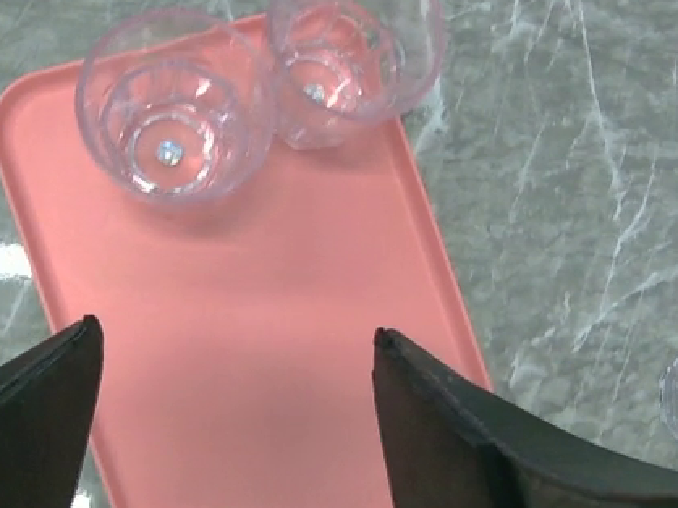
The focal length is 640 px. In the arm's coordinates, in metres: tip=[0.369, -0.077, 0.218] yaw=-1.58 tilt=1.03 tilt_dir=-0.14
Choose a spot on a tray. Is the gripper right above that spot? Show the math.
Tray: at (237, 447)
Spot straight below the gripper: (175, 347)
Gap right in the image: about 0.035 m
Gap up in the image: about -0.055 m
Image right, in the arm's axes = (cos(yaw), sin(yaw)) = (cos(-1.58), sin(-1.58)) = (-0.009, -1.000)
Image up, in the arm's axes = (-sin(yaw), cos(yaw)) = (1.000, -0.009)
Move = gap right * image right + gap up * image up = 0.035 * (-0.009, -1.000) + (-0.055) * (1.000, -0.009) = (-0.055, -0.035) m
New position = tip + move = (0.369, -0.077) + (-0.055, -0.035) = (0.314, -0.112) m
Distance to move = sqrt((-0.055)^2 + (-0.035)^2) = 0.065 m
Lined up (within 0.02 m)? 0.065 >= 0.02, so no
